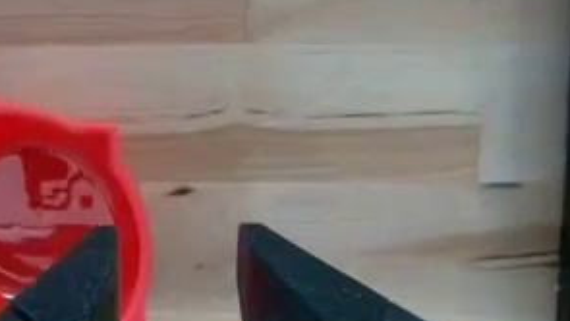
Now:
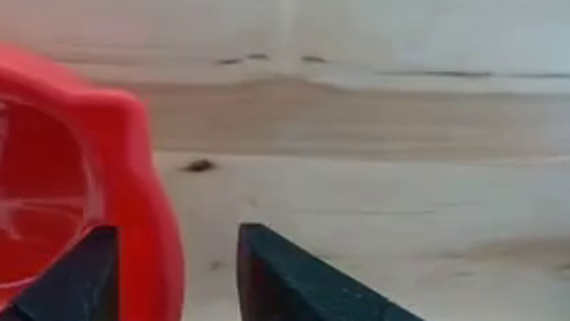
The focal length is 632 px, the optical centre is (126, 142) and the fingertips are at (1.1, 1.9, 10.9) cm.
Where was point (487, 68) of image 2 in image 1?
[384, 110]
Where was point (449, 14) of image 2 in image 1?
[349, 74]
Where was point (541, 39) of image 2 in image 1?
[419, 87]
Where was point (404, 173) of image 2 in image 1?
[333, 190]
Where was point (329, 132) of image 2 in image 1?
[273, 162]
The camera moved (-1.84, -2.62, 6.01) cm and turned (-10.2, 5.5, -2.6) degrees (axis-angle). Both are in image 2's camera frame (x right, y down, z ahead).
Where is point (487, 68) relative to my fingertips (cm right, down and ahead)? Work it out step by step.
Match in image 1: (384, 110)
Lens distortion: small
Without the rotation = (384, 110) rotated by (10.2, -5.5, 2.6) degrees = (324, 8)
Disparity in x = 324 − 487 = -163 px
Pixels from centre = 324 − 126 = 198 px
Depth = (focal length × move right − pixels from centre × move ahead) ÷ disparity = (632 × (-1.84) − 198 × 6.01) ÷ (-163) = (-1162.88 − 1189.98) ÷ (-163) = -2352.86 ÷ (-163) = 14.4 cm
Right of the camera = (x − centre x) × depth ÷ focal length = (487 − 126) × 14.4 ÷ 632 = 8.2 cm
Down from the camera = (y − centre y) × depth ÷ focal length = (68 − 142) × 14.4 ÷ 632 = -1.7 cm
Offset = (right, down, depth) − fingertips = (8.2, -1.7, 14.4) − (1.1, 1.9, 10.9) = (7.1, -3.6, 3.5) cm
Would the fingertips close on that exact spot? no
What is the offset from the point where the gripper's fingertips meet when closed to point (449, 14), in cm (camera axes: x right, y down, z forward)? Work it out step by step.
Match in image 1: (349, 74)
Lens distortion: small
Without the rotation = (349, 74) rotated by (10.2, -5.5, 2.6) degrees = (294, -30)
Disparity in x = 294 − 449 = -155 px
Pixels from centre = 294 − 126 = 168 px
Depth = (focal length × move right − pixels from centre × move ahead) ÷ disparity = (632 × (-1.84) − 168 × 6.01) ÷ (-155) = (-1162.88 − 1009.68) ÷ (-155) = -2172.56 ÷ (-155) = 14.0 cm
Right of the camera = (x − centre x) × depth ÷ focal length = (449 − 126) × 14.0 ÷ 632 = 7.2 cm
Down from the camera = (y − centre y) × depth ÷ focal length = (14 − 142) × 14.0 ÷ 632 = -2.8 cm
Offset = (right, down, depth) − fingertips = (7.2, -2.8, 14.0) − (1.1, 1.9, 10.9) = (6.1, -4.7, 3.1) cm
Would the fingertips close on that exact spot? no
